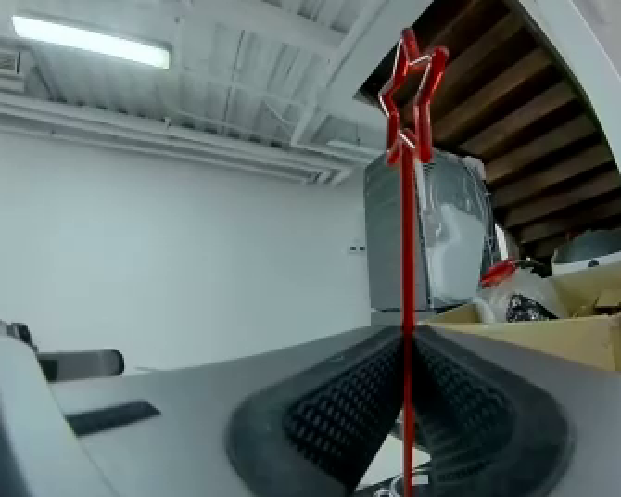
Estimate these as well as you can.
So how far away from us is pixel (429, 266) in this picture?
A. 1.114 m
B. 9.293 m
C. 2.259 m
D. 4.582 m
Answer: A.
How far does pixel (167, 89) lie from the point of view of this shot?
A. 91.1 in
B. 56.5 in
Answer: A.
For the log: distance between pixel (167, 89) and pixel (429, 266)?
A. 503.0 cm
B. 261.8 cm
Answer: B.
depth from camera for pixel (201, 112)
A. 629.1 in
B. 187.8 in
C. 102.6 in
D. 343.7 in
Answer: C.
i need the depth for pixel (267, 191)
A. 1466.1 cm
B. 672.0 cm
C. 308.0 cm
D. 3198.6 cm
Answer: C.
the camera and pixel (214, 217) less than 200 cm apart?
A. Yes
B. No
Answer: B.
